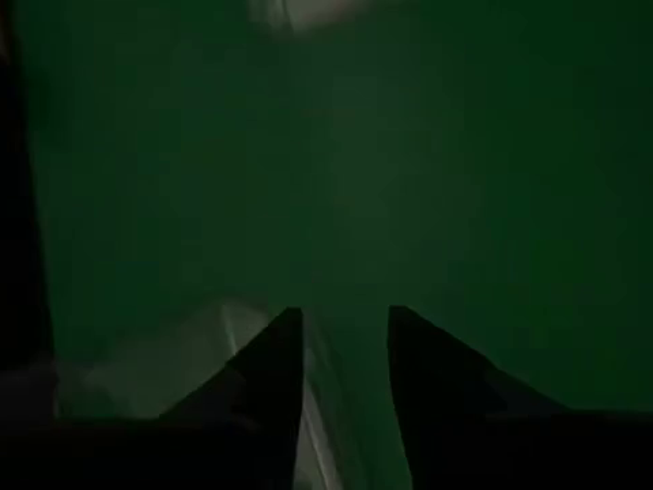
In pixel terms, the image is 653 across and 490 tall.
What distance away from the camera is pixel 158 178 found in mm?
330

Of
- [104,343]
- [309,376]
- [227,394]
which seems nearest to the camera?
[227,394]

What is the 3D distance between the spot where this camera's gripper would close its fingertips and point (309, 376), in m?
0.194

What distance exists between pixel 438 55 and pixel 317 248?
0.471ft

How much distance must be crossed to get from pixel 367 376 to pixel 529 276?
0.113m

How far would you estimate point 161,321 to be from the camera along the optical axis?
0.322 metres

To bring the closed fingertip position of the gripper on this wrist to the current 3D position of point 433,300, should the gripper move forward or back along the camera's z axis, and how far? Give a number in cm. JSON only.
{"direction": "forward", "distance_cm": 16.5}

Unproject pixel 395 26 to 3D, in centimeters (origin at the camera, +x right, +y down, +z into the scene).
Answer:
(4.4, -14.2, 29.0)

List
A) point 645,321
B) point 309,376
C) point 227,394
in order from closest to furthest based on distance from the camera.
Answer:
point 227,394 < point 645,321 < point 309,376

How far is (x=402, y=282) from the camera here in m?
0.280

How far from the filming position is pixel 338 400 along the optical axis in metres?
0.285

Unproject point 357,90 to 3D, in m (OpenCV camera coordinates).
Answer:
(0.019, -0.102, 0.294)

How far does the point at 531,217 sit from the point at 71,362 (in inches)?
13.74

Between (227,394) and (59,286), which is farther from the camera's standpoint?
(59,286)

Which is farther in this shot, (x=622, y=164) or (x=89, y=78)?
(x=89, y=78)

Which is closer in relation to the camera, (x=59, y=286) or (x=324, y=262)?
(x=324, y=262)

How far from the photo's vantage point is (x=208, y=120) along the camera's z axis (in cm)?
32.1

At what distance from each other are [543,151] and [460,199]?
0.172 ft

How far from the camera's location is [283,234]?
301mm

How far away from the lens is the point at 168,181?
327 millimetres

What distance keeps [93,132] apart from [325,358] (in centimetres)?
26.0

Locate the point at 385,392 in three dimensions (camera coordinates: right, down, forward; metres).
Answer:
(0.036, 0.092, 0.278)

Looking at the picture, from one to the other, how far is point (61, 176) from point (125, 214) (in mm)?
75

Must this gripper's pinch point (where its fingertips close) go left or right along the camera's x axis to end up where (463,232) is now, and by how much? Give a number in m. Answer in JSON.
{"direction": "right", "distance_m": 0.079}

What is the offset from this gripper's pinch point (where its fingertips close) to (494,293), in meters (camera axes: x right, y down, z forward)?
(0.095, 0.009, 0.156)

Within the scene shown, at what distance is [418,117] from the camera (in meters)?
0.283

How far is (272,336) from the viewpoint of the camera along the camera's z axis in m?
0.086
